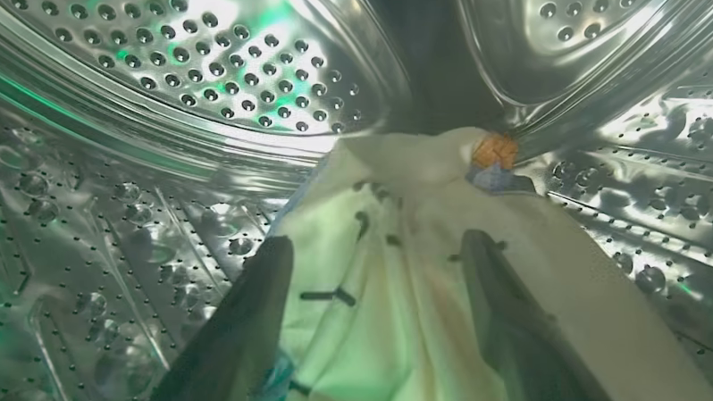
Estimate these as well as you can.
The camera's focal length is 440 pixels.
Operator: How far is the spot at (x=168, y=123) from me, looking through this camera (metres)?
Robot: 0.282 metres.
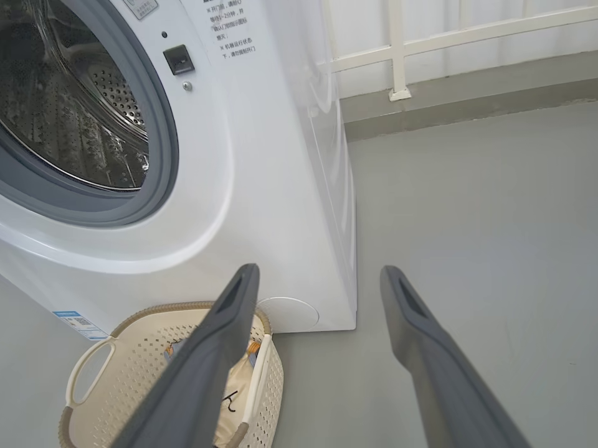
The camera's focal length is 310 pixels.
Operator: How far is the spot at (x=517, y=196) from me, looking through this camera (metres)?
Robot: 0.626 metres.
